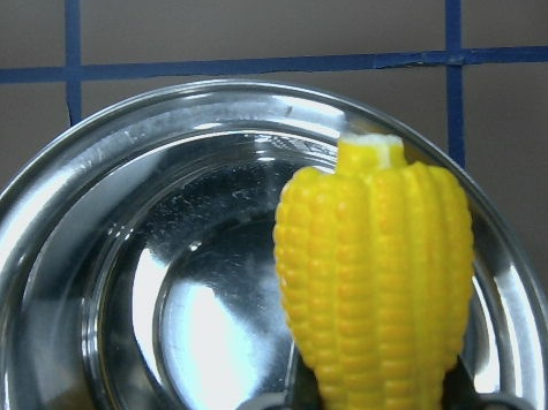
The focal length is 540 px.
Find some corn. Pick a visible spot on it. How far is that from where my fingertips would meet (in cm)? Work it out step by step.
Where the fingertips would meet: at (373, 370), depth ≈ 16.0 cm
Corn: at (373, 236), depth ≈ 11.9 cm
Ahead = object depth - fingertip depth = 11.9 - 16.0 = -4.1 cm
Right of the fingertips ≈ -0.3 cm
Down from the fingertips ≈ -4.5 cm
Straight-line distance = √(ahead² + right² + down²) = √((-4.1)² + (-0.3)² + (-4.5)²) = 6.1 cm
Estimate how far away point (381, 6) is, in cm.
33.3
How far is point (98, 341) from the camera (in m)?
0.27
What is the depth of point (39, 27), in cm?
34.0
